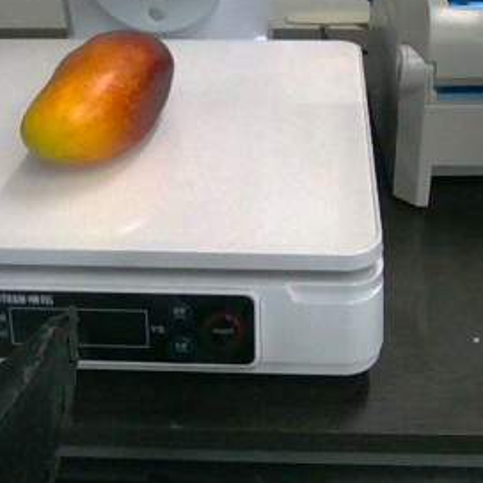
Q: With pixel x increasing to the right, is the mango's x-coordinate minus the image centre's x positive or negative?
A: negative
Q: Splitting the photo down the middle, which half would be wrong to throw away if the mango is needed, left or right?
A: left
